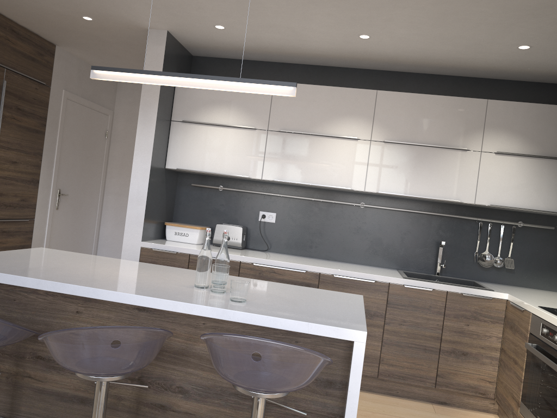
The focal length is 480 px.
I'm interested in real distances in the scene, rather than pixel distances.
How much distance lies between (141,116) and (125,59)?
129cm

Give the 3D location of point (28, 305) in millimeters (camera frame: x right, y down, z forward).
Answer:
(-1102, 426, 2126)

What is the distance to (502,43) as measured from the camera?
10.5 ft

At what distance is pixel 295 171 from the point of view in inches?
151

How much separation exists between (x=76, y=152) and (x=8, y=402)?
3402mm

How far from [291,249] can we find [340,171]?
2.73 ft

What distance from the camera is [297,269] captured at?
355cm

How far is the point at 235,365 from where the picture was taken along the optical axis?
1.56 meters

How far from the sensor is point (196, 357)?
2.00 metres

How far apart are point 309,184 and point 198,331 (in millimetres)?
2024

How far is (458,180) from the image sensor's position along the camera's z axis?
365cm

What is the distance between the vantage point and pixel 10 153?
4.12 metres

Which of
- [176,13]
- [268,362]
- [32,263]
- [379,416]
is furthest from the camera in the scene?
[176,13]

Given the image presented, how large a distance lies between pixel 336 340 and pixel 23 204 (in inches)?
141

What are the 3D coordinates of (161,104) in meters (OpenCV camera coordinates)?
(-0.92, -0.82, 3.80)

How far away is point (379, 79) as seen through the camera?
13.4ft

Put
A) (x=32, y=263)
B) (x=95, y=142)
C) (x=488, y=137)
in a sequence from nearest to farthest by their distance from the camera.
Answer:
1. (x=32, y=263)
2. (x=488, y=137)
3. (x=95, y=142)

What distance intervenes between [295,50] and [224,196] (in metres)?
1.37

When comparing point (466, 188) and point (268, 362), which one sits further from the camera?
point (466, 188)

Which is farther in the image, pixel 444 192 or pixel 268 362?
pixel 444 192

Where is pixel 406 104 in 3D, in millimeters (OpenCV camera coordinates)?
(988, -808, 3721)

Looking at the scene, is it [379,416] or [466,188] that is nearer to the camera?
[379,416]

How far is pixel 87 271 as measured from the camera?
2.20m
